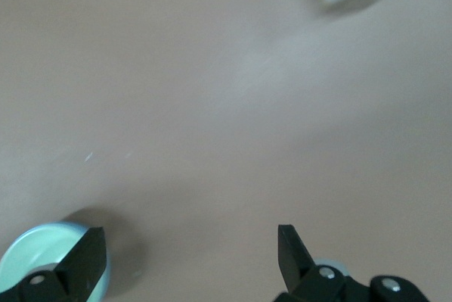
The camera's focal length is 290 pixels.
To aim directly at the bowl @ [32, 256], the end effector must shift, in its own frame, down.
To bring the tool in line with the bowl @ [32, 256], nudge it left.
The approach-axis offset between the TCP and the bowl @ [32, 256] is 0.209 m.
